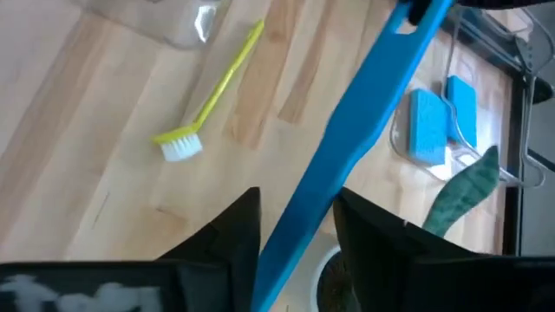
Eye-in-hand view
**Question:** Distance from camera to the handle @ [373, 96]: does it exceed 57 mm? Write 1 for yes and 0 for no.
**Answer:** 1

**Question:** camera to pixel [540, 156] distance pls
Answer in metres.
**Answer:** ~0.523 m

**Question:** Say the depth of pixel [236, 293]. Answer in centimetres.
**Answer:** ~6.6 cm

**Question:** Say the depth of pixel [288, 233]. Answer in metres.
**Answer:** ~0.106 m

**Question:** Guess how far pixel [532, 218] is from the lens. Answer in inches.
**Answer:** ~19.0 in

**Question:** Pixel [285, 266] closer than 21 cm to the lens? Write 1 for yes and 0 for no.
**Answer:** 1

